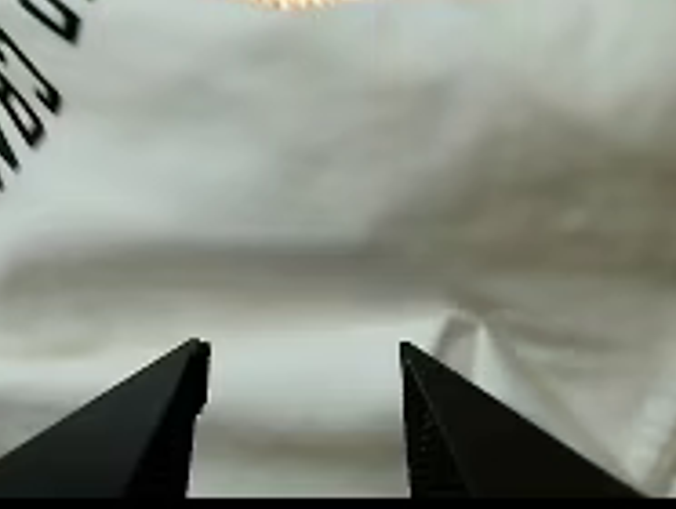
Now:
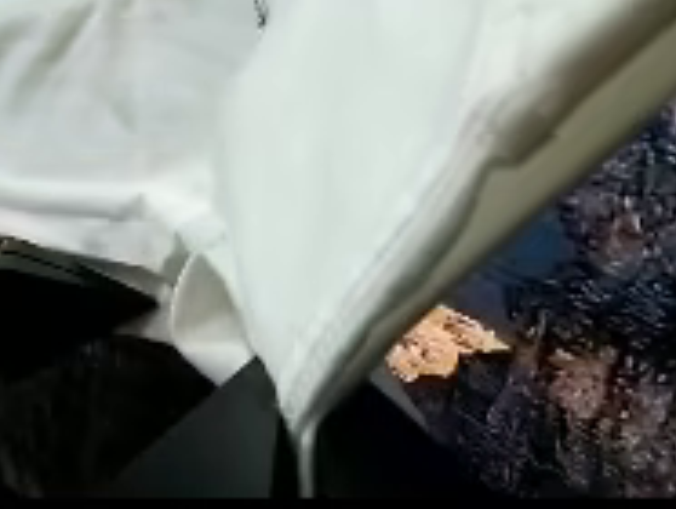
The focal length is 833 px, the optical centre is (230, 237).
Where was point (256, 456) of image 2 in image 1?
on the gripper
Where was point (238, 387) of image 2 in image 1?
on the gripper
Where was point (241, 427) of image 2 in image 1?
on the gripper
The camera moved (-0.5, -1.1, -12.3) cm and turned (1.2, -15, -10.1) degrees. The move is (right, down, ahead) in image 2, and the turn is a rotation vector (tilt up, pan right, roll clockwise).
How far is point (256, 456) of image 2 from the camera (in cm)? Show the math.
Same point in image 1: it moves with the camera, so can't triangulate
Depth by eye ≈ 11.6 cm
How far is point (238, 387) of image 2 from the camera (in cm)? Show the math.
Same point in image 1: it moves with the camera, so can't triangulate
Depth by eye ≈ 13.9 cm
